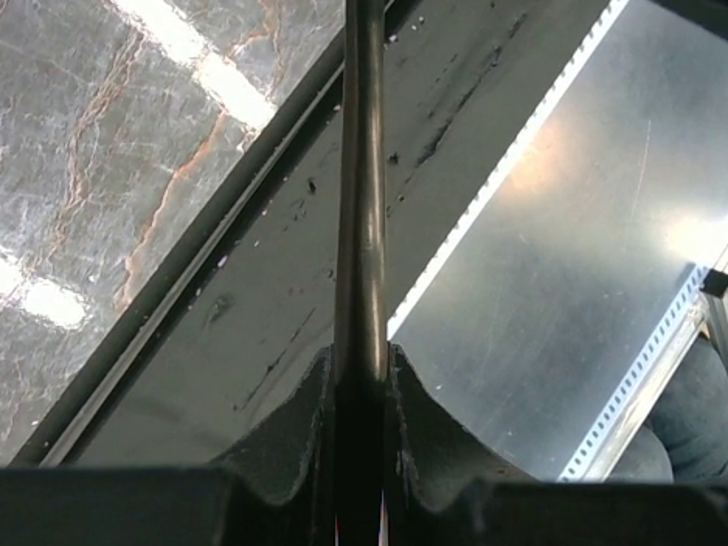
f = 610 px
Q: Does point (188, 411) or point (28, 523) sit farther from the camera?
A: Point (188, 411), it's more distant.
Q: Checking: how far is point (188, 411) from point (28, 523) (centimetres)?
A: They're about 27.8 cm apart.
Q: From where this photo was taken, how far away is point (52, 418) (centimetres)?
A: Maybe 25.5 cm.
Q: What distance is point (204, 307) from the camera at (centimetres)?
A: Roughly 28.3 cm from the viewpoint.
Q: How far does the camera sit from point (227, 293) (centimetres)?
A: It's roughly 28.7 cm from the lens.
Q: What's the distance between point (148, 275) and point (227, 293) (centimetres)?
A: Estimated: 4.0 cm.
